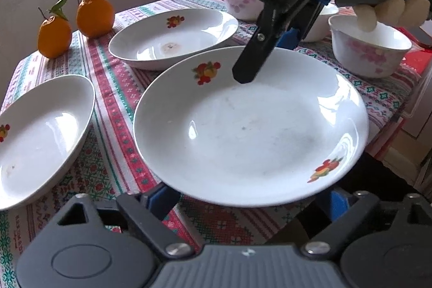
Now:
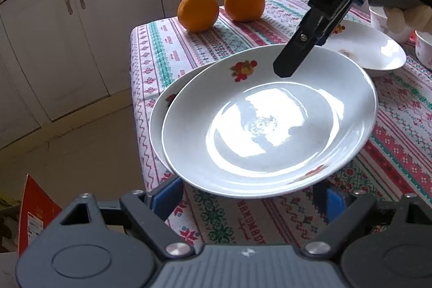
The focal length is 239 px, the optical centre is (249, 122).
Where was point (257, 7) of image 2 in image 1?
[104, 19]
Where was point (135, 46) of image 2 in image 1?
[11, 81]
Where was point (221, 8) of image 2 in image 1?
hidden
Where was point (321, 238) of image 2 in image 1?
on the gripper
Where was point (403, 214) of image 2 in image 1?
on the gripper
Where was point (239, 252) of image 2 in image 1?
on the gripper
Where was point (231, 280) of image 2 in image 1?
on the gripper
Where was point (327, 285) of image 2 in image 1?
on the gripper
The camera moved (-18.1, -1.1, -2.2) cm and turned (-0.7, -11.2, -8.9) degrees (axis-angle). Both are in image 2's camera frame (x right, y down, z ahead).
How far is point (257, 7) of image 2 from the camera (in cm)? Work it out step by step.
Same point in image 1: (104, 19)
Lens distortion: too large to triangulate
Depth by eye ≈ 42.0 cm
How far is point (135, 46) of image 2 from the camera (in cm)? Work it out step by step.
Same point in image 1: (11, 81)
Lens distortion: too large to triangulate
Depth by eye ≈ 39.1 cm
